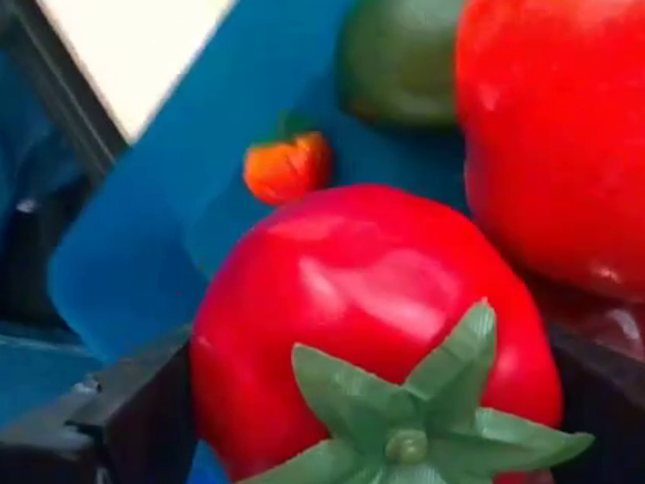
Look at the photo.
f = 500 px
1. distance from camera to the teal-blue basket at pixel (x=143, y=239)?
Approximately 18.4 cm.
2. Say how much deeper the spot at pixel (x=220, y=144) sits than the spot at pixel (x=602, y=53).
Approximately 9.2 cm.
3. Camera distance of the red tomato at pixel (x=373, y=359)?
Approximately 7.2 cm.
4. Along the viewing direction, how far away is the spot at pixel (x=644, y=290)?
Approximately 9.1 cm.
